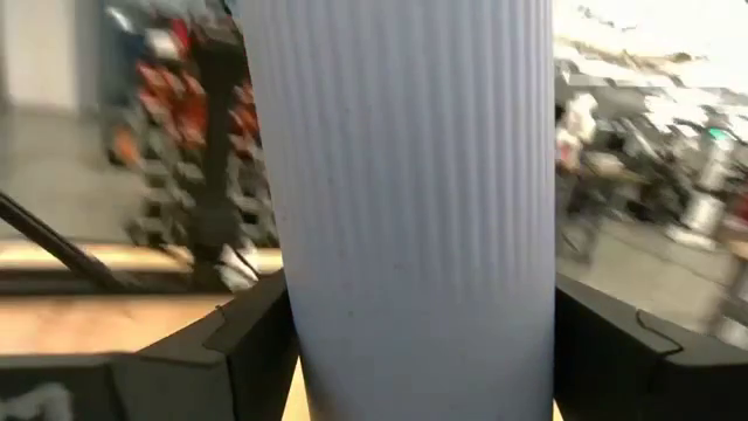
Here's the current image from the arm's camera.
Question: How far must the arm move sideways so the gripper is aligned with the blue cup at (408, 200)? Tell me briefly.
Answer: 0.5 centimeters to the left, roughly.

